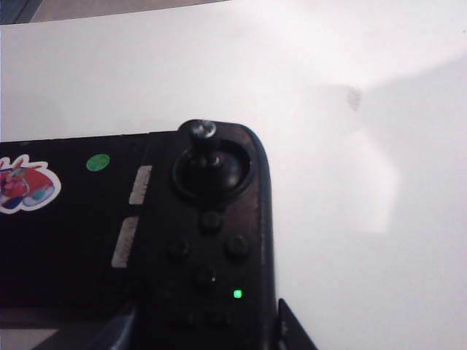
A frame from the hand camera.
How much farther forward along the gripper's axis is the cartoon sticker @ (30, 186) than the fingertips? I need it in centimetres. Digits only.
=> 5.3
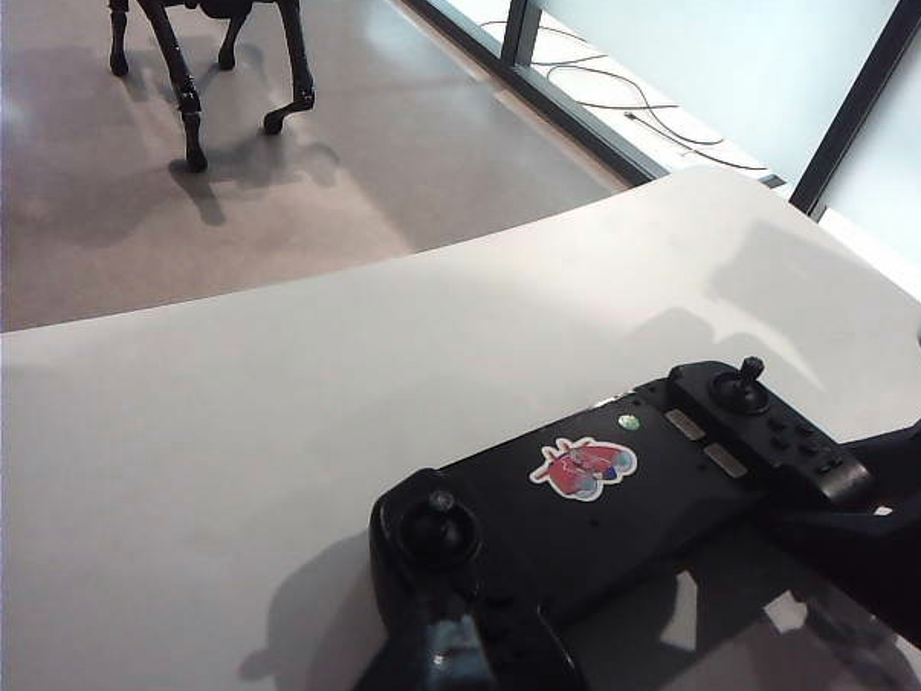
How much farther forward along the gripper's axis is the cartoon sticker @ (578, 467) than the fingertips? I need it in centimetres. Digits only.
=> 17.7
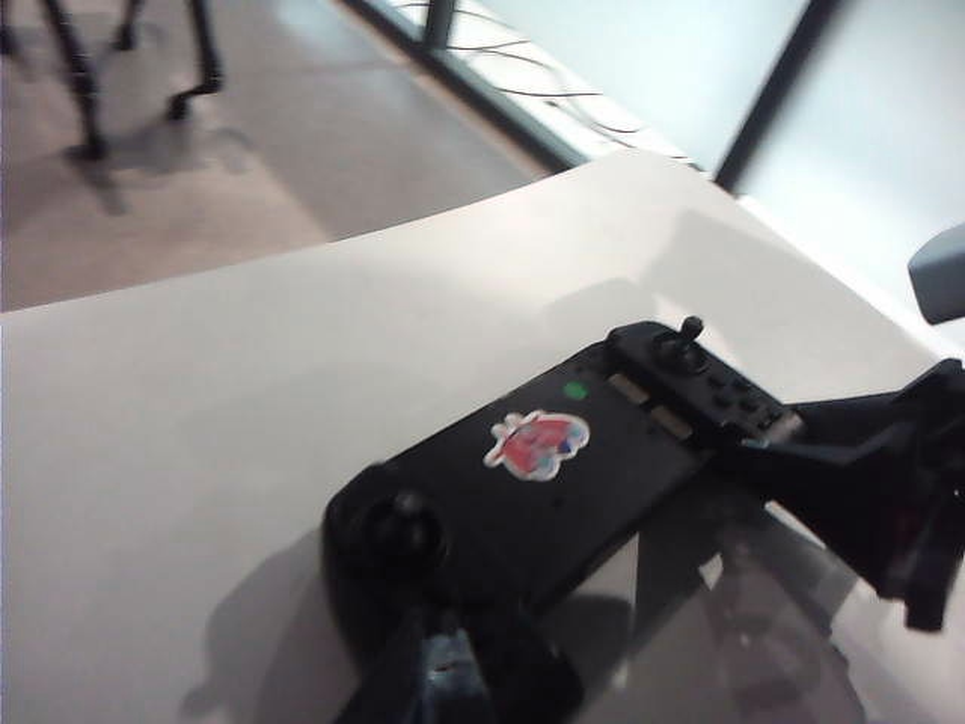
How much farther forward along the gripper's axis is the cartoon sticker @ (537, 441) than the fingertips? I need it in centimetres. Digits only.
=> 17.7
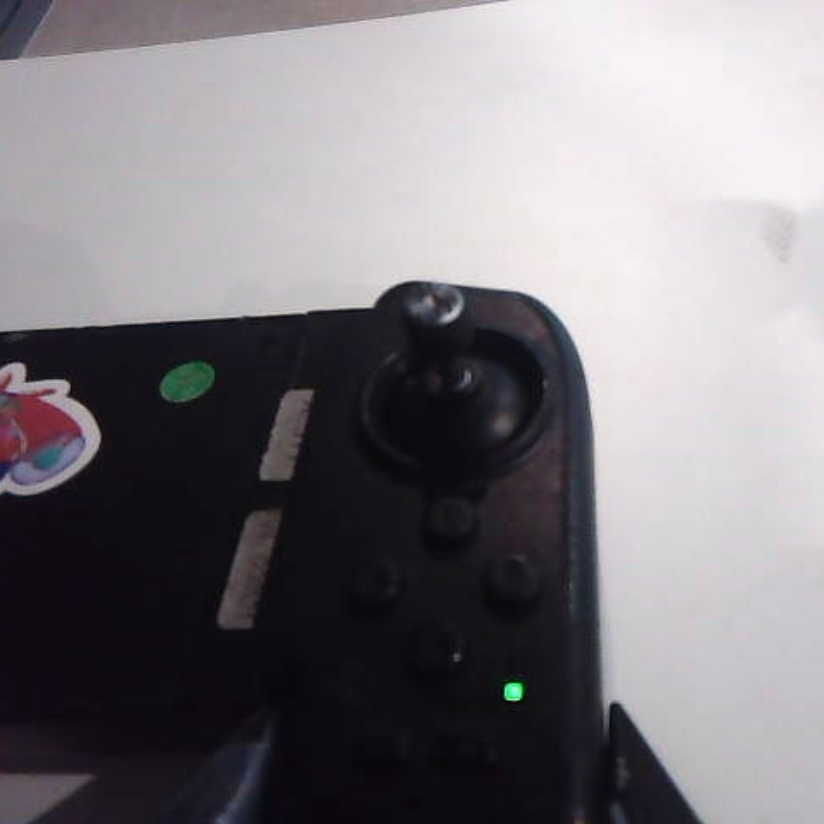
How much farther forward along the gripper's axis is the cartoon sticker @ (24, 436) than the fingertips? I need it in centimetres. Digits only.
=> 5.3
